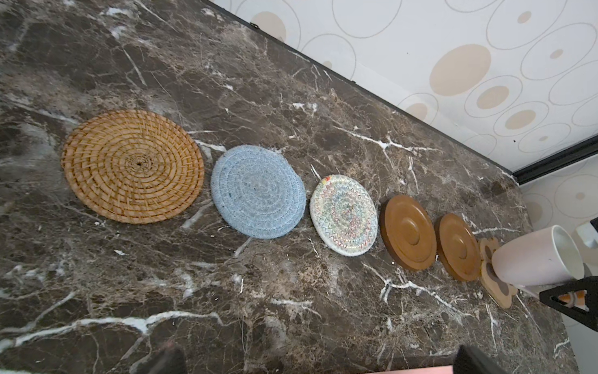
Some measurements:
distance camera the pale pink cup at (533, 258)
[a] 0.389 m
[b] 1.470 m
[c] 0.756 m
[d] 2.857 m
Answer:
a
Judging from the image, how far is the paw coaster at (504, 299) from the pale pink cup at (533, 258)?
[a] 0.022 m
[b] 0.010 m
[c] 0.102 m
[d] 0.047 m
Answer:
c
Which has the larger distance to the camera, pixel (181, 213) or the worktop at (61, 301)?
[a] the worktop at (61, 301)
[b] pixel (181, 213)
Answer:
b
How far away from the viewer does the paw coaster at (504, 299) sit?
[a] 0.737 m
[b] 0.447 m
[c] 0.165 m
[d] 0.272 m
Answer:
b
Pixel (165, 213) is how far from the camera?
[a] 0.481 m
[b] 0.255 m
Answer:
b
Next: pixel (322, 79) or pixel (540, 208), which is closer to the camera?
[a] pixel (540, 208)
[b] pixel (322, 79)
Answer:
b
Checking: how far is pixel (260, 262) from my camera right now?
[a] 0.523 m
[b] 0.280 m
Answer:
b
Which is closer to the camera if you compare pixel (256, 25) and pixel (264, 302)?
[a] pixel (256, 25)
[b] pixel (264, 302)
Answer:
b
